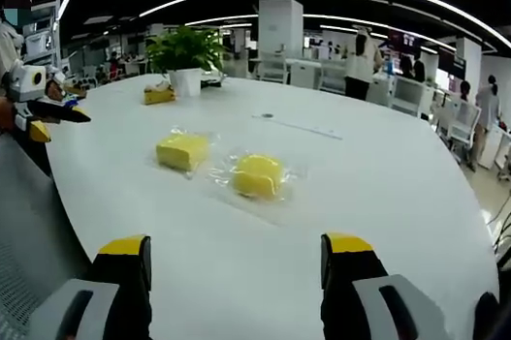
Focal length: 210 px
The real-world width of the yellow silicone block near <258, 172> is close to 2.9 inches.
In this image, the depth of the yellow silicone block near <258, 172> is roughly 12.2 inches.
